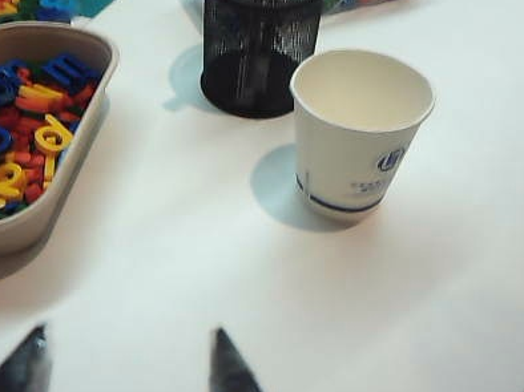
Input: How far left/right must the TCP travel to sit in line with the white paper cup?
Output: 9.3 cm to the right.
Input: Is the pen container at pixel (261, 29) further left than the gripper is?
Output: No.
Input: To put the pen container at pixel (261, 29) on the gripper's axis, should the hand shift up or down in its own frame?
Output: Down.
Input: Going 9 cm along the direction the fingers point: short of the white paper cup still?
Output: Yes.
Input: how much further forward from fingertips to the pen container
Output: 29.7 cm.
